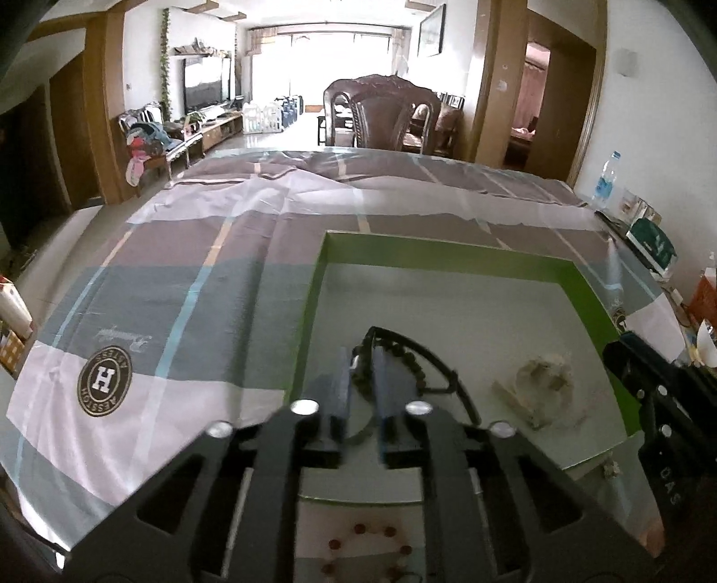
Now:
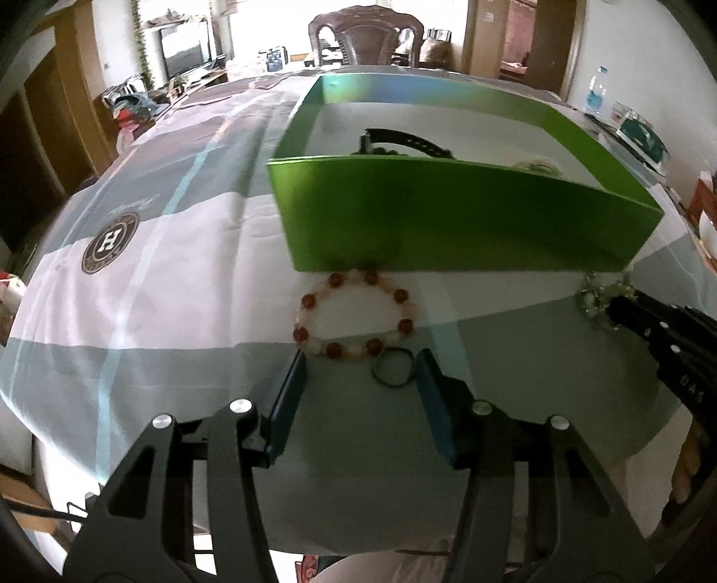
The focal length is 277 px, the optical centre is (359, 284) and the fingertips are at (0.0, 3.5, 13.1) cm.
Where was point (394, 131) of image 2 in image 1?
[398, 335]
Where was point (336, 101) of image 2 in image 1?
[342, 261]
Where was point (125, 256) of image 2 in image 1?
[124, 414]
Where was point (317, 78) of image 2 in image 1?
[325, 234]
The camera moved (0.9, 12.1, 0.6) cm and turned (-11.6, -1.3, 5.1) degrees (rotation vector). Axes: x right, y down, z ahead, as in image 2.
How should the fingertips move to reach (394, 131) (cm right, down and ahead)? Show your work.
Match in image 1: (398, 335)
Lens distortion: too large to triangulate
Depth by eye ≈ 20.1 cm
Right of the camera ≈ 2.9 cm
Down from the camera ≈ -12.6 cm
From the fingertips = (right, down, depth) - fingertips = (2.9, -12.6, 20.1) - (0.0, 3.5, 13.1) = (2.9, -16.1, 7.0) cm
Is that point where the fingertips would close? no
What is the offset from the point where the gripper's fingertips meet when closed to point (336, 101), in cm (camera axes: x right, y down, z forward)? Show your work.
Match in image 1: (342, 261)
Lens distortion: too large to triangulate
Depth by eye ≈ 24.2 cm
Right of the camera ≈ -2.4 cm
Down from the camera ≈ -19.2 cm
From the fingertips = (right, down, depth) - fingertips = (-2.4, -19.2, 24.2) - (0.0, 3.5, 13.1) = (-2.4, -22.7, 11.1) cm
Is that point where the fingertips would close? no
